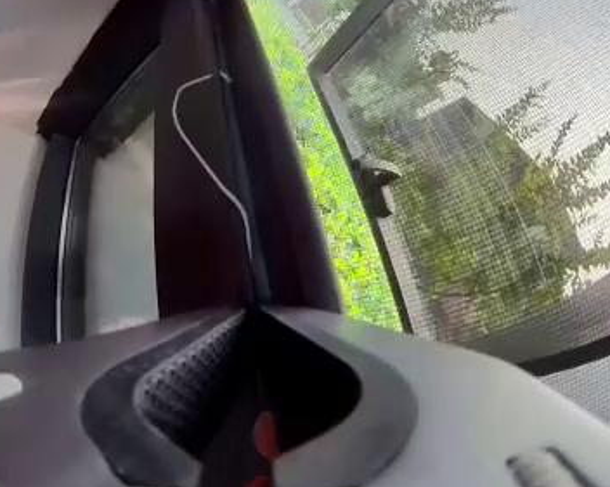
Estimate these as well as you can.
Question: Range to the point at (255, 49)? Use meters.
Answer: 0.128 m

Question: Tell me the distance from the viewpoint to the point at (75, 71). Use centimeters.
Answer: 35.8 cm

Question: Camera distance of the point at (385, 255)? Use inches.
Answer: 17.7 in

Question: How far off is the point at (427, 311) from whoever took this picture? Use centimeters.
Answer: 43.5 cm

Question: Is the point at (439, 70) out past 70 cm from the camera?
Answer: no

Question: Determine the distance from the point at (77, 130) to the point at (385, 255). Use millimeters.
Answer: 839 mm

